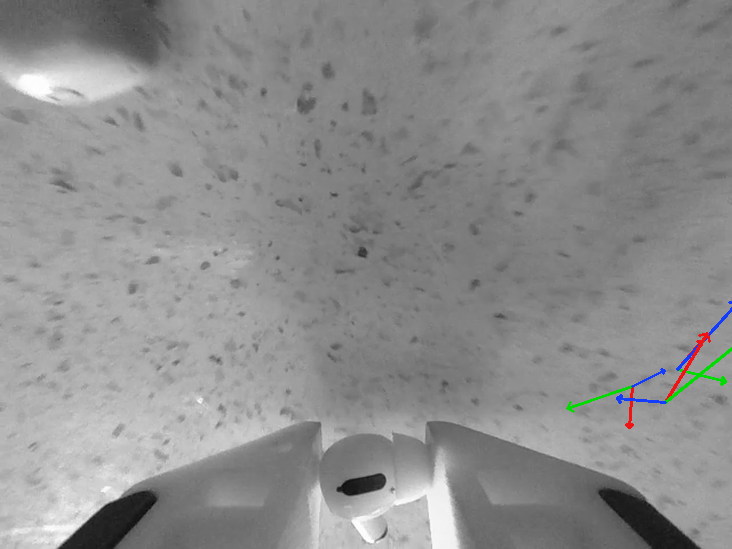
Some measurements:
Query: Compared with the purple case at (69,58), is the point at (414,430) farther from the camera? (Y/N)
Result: Y.
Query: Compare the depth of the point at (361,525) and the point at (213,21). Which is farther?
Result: The point at (361,525).
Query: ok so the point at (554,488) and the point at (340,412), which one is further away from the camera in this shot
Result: The point at (340,412).
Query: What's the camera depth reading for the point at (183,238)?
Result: 82mm.
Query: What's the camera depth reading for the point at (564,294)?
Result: 85mm.
